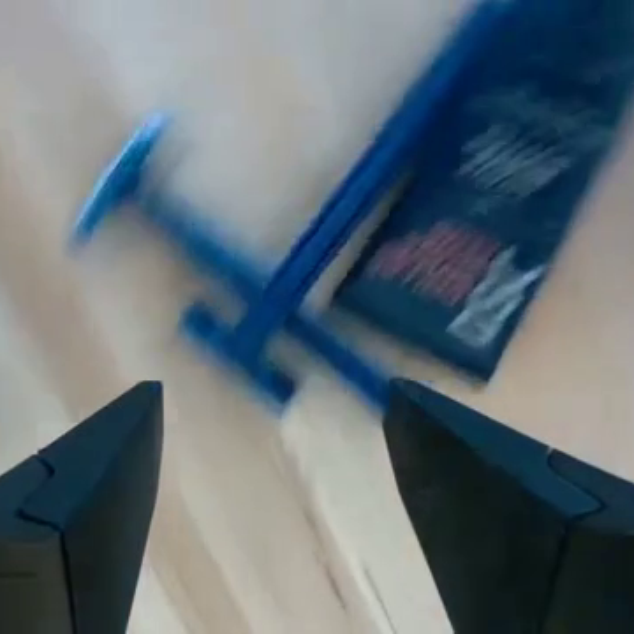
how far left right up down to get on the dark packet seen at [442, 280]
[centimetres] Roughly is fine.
right by 4, then up by 1
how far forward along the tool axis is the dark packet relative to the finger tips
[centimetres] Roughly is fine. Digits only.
4
